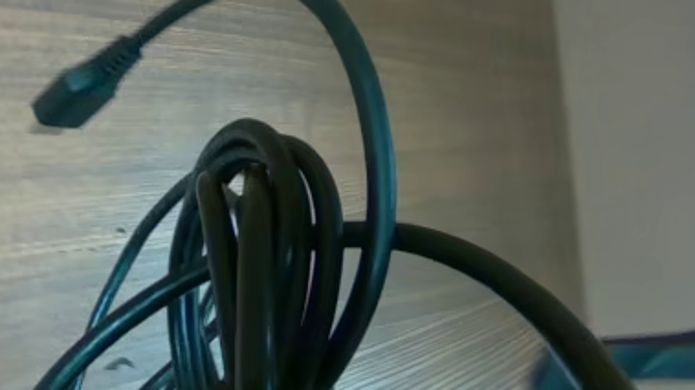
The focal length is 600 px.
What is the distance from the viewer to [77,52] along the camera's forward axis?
0.35 metres

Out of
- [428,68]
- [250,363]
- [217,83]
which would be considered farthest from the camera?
[428,68]

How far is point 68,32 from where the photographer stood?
0.35 m

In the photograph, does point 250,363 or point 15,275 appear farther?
point 15,275

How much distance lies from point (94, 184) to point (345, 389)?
0.899ft

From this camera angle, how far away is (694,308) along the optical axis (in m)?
0.77

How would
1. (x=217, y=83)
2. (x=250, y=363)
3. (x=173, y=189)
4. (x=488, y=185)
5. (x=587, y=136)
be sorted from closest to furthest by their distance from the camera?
(x=250, y=363)
(x=173, y=189)
(x=217, y=83)
(x=488, y=185)
(x=587, y=136)

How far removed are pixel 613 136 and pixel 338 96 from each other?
450 mm

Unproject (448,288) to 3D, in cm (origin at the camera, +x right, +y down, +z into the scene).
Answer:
(9.9, 9.4, 61.8)

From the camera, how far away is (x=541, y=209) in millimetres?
774

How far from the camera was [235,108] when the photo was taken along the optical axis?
439 millimetres

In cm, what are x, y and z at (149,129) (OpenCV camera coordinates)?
(-13.2, -4.4, 38.4)

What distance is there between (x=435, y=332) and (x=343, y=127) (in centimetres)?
22.5

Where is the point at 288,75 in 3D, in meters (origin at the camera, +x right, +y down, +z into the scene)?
(-0.048, -0.096, 0.480)

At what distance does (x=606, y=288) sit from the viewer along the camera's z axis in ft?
2.74

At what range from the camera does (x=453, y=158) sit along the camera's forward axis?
0.64 m

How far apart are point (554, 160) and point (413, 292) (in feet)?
1.10

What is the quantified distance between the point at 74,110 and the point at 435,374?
0.42 m

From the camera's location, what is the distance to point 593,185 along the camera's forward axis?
32.83 inches

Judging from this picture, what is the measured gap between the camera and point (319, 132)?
0.50 metres

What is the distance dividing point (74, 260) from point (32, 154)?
68mm

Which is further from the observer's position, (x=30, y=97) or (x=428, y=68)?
(x=428, y=68)

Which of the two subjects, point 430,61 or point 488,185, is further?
point 488,185
